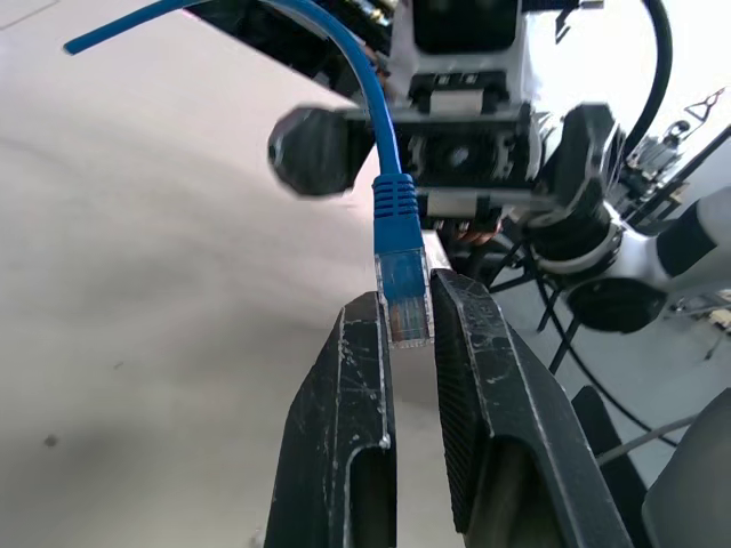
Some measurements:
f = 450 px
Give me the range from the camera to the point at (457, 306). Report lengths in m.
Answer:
In this image, the depth of the point at (457, 306) is roughly 0.079 m.
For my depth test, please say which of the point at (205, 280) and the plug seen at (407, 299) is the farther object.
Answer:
Comparing the point at (205, 280) with the plug seen at (407, 299), the object at greater depth is the point at (205, 280).
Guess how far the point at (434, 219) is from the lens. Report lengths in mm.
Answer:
In this image, the depth of the point at (434, 219) is roughly 191 mm.
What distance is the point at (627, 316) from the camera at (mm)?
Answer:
The point at (627, 316) appears at a camera distance of 332 mm.
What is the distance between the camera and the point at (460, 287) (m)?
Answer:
The point at (460, 287) appears at a camera distance of 0.089 m.
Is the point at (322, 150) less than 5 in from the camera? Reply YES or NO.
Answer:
NO
